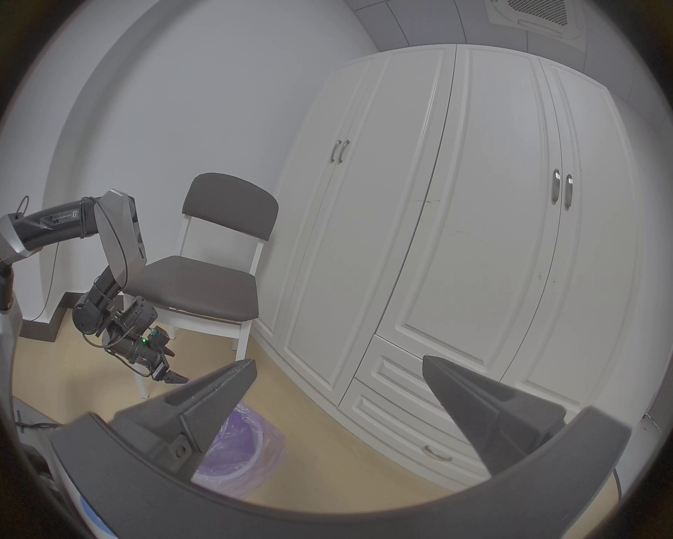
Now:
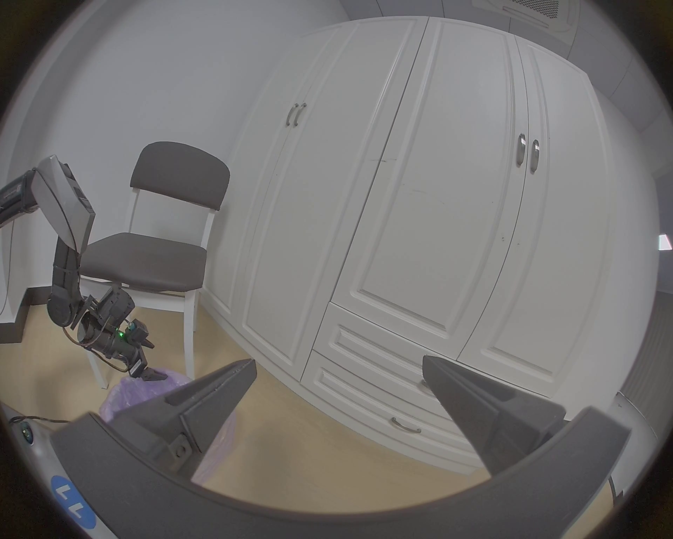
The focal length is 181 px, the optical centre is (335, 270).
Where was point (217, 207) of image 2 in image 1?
[266, 238]
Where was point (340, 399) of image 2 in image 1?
[376, 425]
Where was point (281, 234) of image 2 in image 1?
[328, 267]
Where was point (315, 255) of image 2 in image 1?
[362, 289]
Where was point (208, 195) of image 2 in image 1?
[257, 226]
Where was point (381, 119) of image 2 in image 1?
[423, 159]
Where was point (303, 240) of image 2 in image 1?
[350, 275]
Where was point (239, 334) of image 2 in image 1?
[279, 356]
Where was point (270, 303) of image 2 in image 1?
[315, 331]
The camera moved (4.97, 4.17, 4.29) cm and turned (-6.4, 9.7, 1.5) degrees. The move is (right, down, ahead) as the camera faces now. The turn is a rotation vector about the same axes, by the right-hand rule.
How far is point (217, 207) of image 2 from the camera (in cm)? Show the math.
Same point in image 1: (266, 238)
Lens distortion: too large to triangulate
Depth by eye ≈ 61.9 cm
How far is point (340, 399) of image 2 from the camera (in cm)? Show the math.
Same point in image 1: (376, 425)
Lens distortion: too large to triangulate
Depth by eye ≈ 55.4 cm
